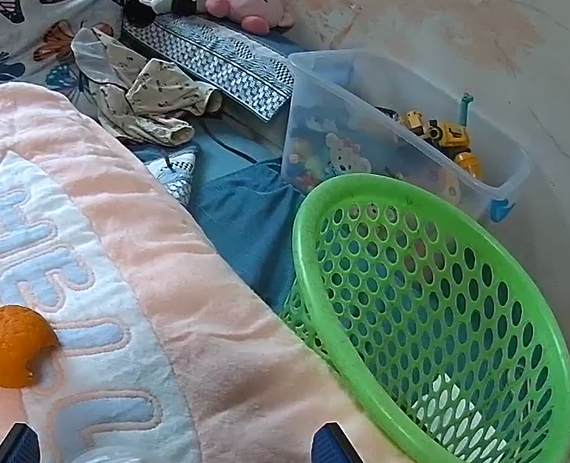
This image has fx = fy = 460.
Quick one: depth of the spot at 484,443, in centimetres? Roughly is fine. 34 cm
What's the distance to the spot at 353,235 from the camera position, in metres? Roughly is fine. 0.40 m
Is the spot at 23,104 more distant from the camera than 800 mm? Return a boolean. false
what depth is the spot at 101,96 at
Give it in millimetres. 877 mm
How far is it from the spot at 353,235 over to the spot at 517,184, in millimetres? 440 mm
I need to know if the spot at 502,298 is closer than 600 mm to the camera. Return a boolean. true
